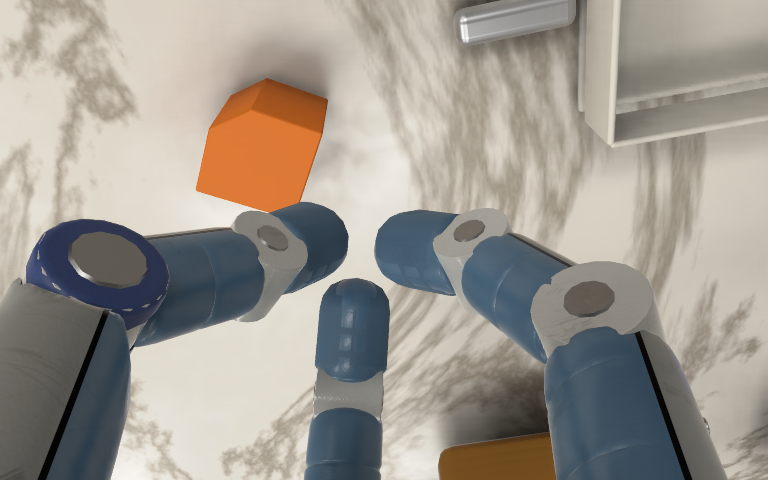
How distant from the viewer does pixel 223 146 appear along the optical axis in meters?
0.22

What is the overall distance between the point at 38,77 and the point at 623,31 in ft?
0.88

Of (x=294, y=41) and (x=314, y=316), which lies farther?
(x=314, y=316)

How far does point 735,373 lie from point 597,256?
15.3 cm

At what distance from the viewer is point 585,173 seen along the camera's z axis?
0.940 feet

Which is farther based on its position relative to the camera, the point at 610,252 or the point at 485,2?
the point at 610,252

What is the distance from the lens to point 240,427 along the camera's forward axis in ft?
1.26

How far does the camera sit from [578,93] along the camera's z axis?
0.855 ft

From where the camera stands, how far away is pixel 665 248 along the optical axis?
314 mm

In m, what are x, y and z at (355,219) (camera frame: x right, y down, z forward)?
(-0.016, -0.011, 0.296)

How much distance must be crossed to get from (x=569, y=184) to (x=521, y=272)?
21.4 centimetres

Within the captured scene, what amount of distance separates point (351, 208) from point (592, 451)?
0.780 ft

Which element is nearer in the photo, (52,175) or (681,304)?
(52,175)

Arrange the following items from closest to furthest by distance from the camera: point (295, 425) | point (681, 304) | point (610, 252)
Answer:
point (610, 252), point (681, 304), point (295, 425)

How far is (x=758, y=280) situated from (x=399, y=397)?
0.23 m

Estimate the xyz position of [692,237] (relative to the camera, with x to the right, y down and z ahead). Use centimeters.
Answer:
(17.6, -0.1, 31.1)

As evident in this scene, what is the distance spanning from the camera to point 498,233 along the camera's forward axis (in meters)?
0.10

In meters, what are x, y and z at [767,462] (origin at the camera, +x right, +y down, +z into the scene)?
(0.301, 0.174, 0.426)

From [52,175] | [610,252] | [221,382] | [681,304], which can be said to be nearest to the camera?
[52,175]

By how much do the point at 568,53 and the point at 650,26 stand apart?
36mm

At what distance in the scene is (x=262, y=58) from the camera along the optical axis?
24.9cm

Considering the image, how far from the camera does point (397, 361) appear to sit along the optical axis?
354 millimetres

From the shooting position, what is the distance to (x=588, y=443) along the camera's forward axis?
0.207 ft
